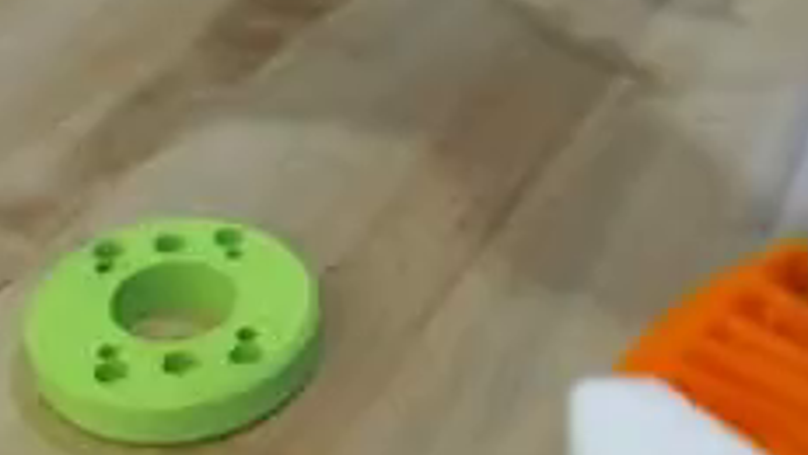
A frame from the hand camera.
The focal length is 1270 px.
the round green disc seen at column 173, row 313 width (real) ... 9 cm
